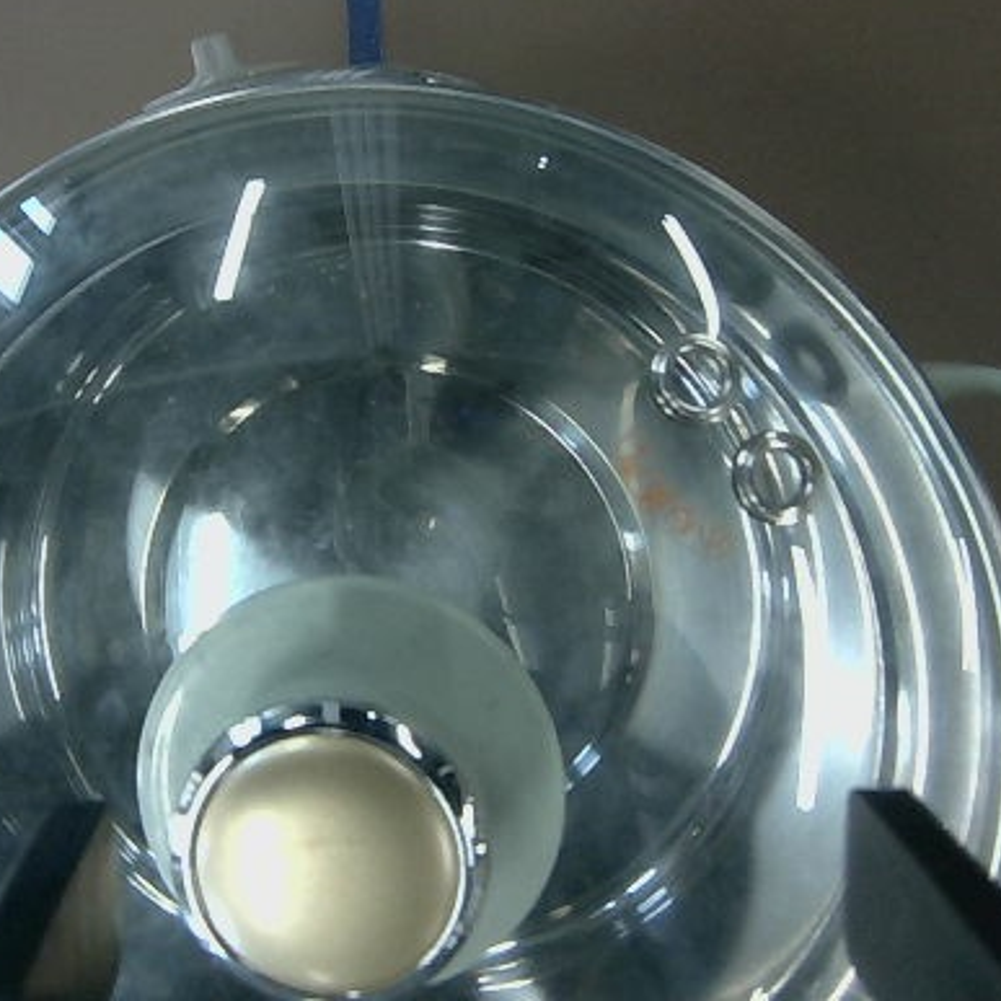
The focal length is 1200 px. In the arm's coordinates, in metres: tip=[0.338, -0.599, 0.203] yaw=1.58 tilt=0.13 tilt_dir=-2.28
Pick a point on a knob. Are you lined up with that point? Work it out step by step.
Knob: pixel (327, 860)
Going straight down, the gripper lands at: (473, 790)
Offset right in the image ~ -0.021 m
Offset up in the image ~ -0.007 m
Image right, in the arm's axes = (cos(yaw), sin(yaw)) = (cos(1.58), sin(1.58)) = (-0.009, 1.000)
Image up, in the arm's axes = (-sin(yaw), cos(yaw)) = (-1.000, -0.009)
Move = offset right * image right + offset up * image up = -0.021 * (-0.009, 1.000) + (-0.007) * (-1.000, -0.009) = (0.007, -0.021) m
Goal = tip + move = (0.338, -0.599) + (0.007, -0.021) = (0.345, -0.620) m
Length of the move = sqrt(0.007**2 + (-0.021)**2) = 0.022 m
Lined up (within 0.02 m)? 0.022 >= 0.02, so no
